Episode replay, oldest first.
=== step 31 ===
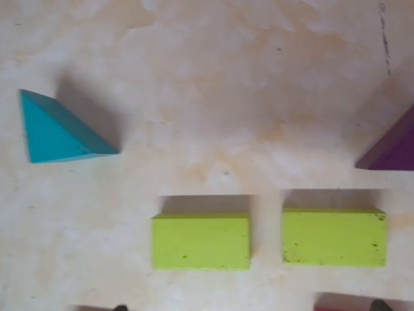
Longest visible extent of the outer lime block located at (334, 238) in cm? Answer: About 6.0 cm
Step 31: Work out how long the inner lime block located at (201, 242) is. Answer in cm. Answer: About 6.0 cm
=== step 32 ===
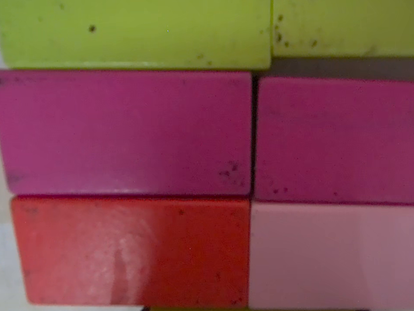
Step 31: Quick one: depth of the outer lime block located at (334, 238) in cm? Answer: About 17.1 cm
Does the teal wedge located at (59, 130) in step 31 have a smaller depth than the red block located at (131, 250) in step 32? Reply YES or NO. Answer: NO
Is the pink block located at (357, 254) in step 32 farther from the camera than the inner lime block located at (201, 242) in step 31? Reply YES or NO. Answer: NO
